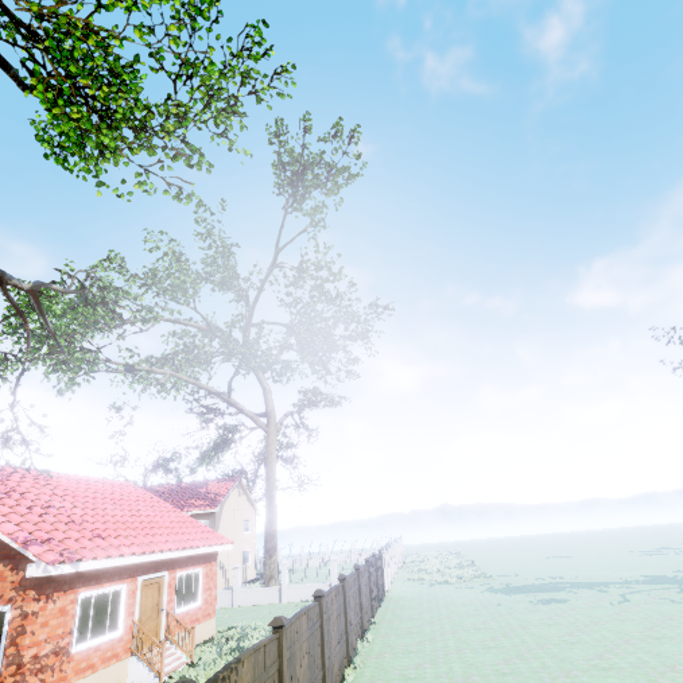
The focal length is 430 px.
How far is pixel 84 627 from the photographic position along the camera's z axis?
1158cm

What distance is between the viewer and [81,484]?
17348mm

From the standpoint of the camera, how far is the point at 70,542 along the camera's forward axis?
11.7 meters

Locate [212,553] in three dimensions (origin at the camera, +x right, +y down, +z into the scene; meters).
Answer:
(-5.74, 9.56, 18.93)

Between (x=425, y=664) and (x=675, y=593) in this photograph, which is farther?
(x=675, y=593)

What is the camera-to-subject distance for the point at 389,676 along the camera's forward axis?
442 inches

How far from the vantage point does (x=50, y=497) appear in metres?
14.2

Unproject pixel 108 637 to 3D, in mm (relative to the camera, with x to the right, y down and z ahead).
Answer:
(-6757, 8688, 12273)

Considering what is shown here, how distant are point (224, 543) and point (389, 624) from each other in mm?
7974

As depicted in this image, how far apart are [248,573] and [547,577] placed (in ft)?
97.3

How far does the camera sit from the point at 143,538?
572 inches

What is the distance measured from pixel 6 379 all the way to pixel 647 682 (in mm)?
21456

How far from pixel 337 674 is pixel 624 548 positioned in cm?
4225

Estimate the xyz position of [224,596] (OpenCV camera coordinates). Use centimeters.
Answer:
(-722, 1593, 2603)

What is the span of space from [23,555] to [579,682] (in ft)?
45.9

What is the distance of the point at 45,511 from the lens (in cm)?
1289

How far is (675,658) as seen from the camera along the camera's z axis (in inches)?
413

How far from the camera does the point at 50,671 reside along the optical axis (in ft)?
33.9

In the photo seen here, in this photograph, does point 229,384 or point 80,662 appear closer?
point 80,662

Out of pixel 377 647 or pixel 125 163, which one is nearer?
pixel 125 163

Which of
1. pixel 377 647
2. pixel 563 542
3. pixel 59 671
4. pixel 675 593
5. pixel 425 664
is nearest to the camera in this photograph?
pixel 59 671

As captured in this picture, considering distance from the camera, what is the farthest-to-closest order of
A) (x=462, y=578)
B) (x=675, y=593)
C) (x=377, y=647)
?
(x=462, y=578) > (x=675, y=593) > (x=377, y=647)

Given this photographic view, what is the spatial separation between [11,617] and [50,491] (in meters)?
5.24
